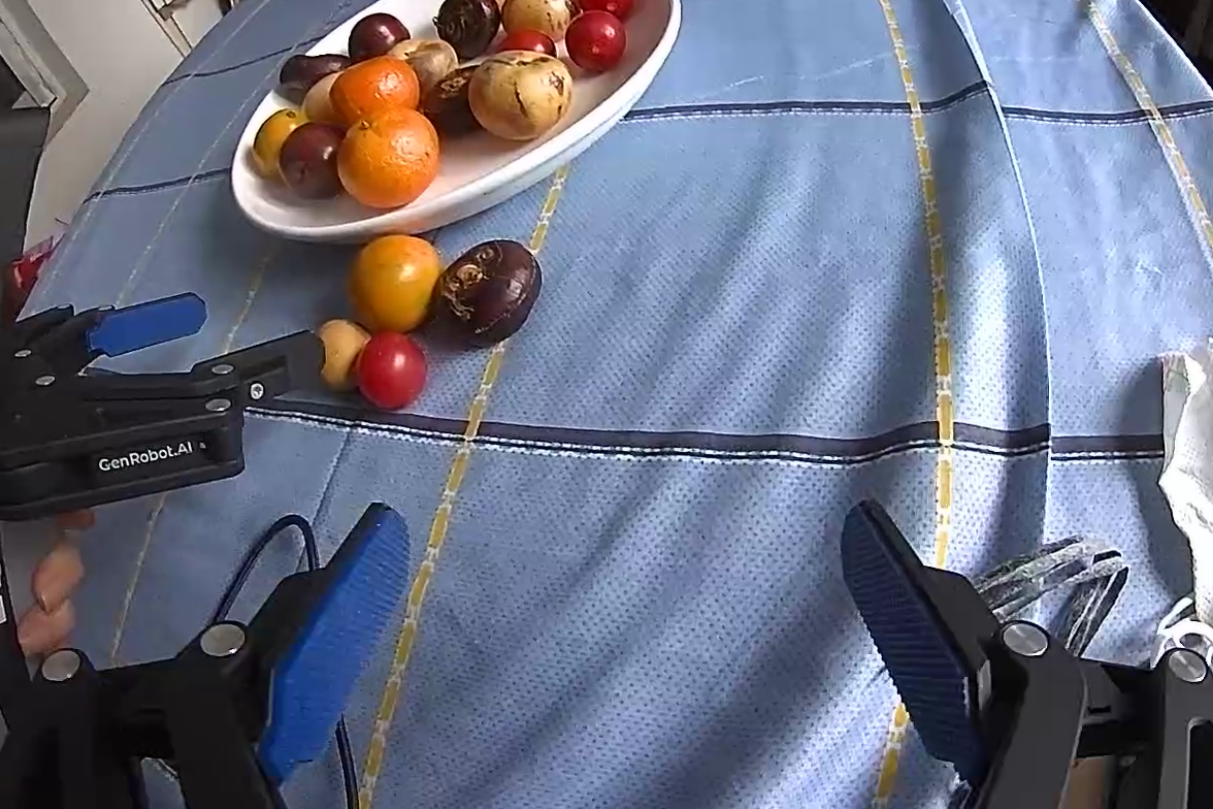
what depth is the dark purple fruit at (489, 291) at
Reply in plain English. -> Around 22.1 centimeters.
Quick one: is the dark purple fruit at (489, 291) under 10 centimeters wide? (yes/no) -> Yes.
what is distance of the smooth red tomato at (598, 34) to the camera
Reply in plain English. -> Estimated at 28.2 centimeters.
